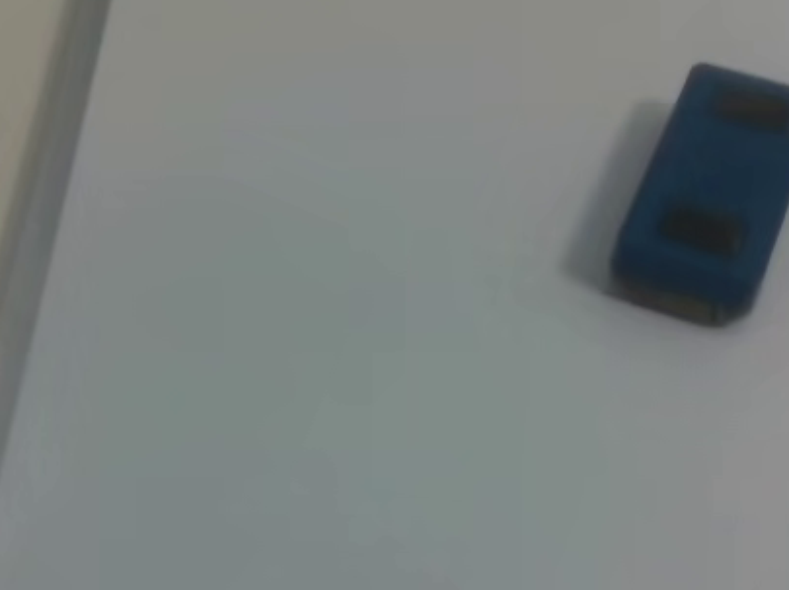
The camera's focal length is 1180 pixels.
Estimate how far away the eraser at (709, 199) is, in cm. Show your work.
Actual size ≈ 10.3 cm
Endpoints: (670, 313), (753, 76)
Size in the image = sqrt((753 - 670)^2 + (313 - 76)^2) = 251 px
Distance = focal length * actual size / size in the image = 1180 * 10.3 / 251 = 48.4 cm
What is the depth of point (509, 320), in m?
0.458
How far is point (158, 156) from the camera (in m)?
0.495
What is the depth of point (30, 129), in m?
0.505
